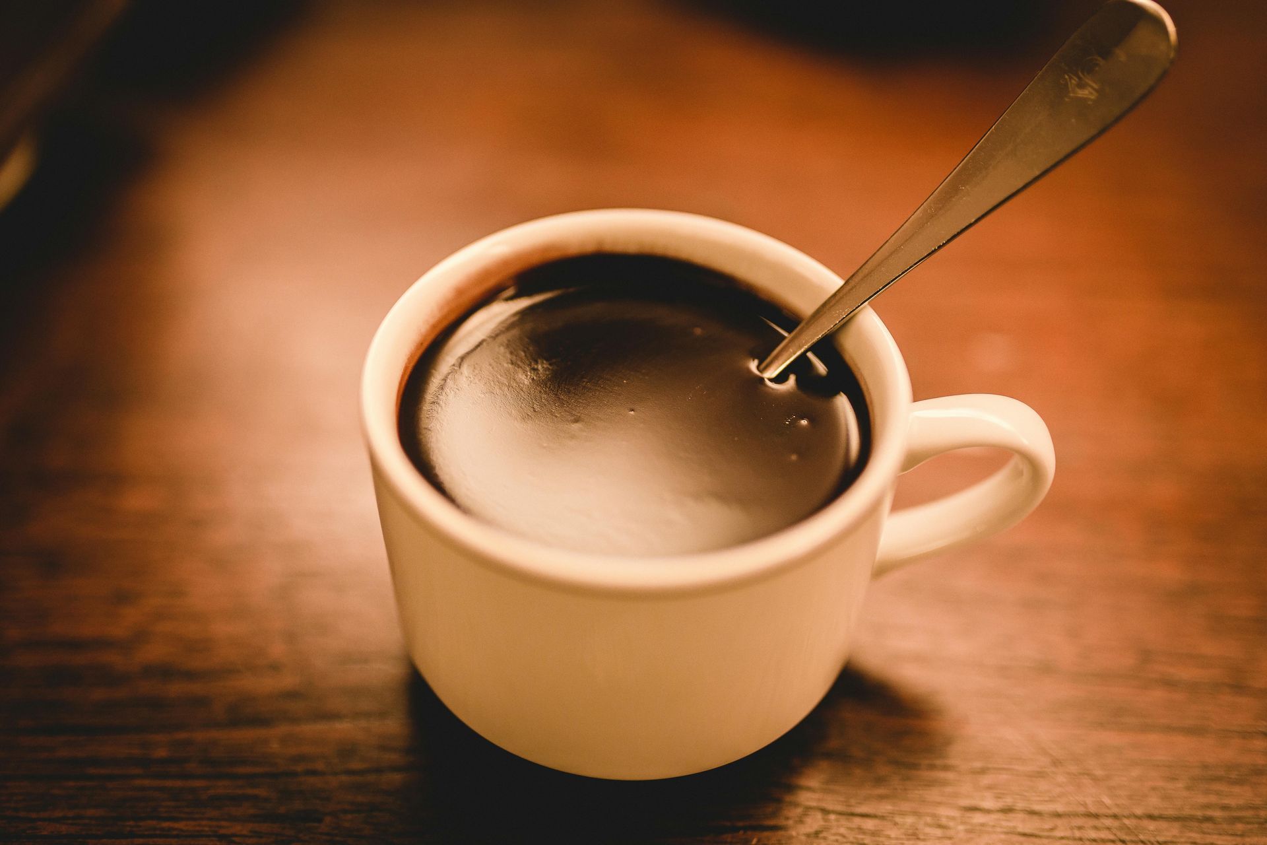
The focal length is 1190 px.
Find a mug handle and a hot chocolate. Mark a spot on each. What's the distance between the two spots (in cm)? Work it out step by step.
Mug handle: at (978, 497), depth ~ 18.9 cm
Hot chocolate: at (629, 409), depth ~ 18.7 cm
Gap in the image plane ~ 5.7 cm
Depth gap = 18.9 - 18.7 = 0.2 cm
Distance = sqrt(gap in the image plane**2 + depth gap**2) = sqrt(5.7**2 + 0.2**2) = 5.7 cm
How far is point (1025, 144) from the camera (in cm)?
16.1
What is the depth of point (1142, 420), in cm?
25.4
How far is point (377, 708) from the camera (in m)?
0.196
